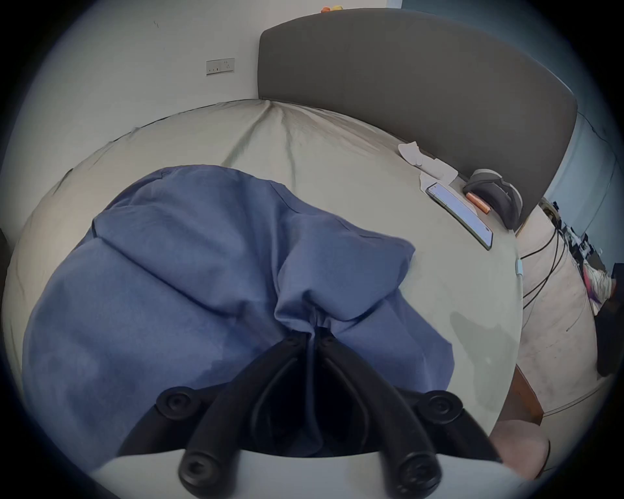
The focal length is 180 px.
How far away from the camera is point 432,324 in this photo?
0.136m

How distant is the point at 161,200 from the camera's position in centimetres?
14.1

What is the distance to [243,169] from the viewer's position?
0.818 feet

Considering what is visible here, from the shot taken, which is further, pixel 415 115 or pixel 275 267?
pixel 415 115

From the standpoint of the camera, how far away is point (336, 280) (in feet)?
0.390

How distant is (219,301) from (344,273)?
0.295 ft

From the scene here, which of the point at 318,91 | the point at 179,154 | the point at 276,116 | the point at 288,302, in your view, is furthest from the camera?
the point at 318,91

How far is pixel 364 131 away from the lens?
482mm

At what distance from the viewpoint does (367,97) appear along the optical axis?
47.9cm

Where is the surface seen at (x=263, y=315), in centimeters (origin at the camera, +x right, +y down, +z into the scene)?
(-3.2, 4.3, 11.4)

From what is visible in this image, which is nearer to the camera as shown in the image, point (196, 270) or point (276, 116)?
point (196, 270)

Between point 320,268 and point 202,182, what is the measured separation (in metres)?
0.139

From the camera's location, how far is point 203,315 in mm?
114

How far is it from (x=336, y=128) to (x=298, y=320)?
524 mm

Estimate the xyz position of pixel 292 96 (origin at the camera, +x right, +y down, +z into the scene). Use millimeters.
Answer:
(-102, -777, 719)

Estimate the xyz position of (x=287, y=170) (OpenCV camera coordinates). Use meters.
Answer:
(-0.037, -0.120, 0.258)

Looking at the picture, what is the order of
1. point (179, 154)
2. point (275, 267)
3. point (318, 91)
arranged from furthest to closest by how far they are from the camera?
point (318, 91)
point (179, 154)
point (275, 267)

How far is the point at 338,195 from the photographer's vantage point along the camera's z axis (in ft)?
0.758

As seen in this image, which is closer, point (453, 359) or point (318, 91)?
point (453, 359)

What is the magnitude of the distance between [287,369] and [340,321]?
0.169 feet

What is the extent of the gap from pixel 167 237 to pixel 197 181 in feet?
0.209

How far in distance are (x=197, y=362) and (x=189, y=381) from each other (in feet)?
0.051

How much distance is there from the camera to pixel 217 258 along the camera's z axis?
0.123 metres
